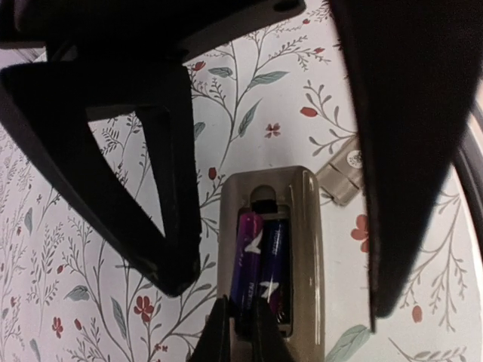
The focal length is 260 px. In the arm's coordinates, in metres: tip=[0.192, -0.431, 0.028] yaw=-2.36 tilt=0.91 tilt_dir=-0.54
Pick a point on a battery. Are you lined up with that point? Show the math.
Battery: pixel (245, 279)
Going straight down, the gripper lands at: (240, 308)
Gap right in the picture ≈ 0.003 m
Gap up in the picture ≈ 0.012 m
Picture right, in the arm's axes = (cos(yaw), sin(yaw)) = (cos(-2.36), sin(-2.36)) = (-0.710, -0.704)
Picture up, in the arm's axes = (-sin(yaw), cos(yaw)) = (0.704, -0.710)
Move = gap right × picture right + gap up × picture up = 0.003 × (-0.710, -0.704) + 0.012 × (0.704, -0.710) = (0.006, -0.011) m
Goal = tip + move = (0.192, -0.431) + (0.006, -0.011) = (0.198, -0.442) m
Length of the move = √(0.006² + (-0.011)²) = 0.013 m
Lined up (within 0.02 m)? 0.013 < 0.02, so yes
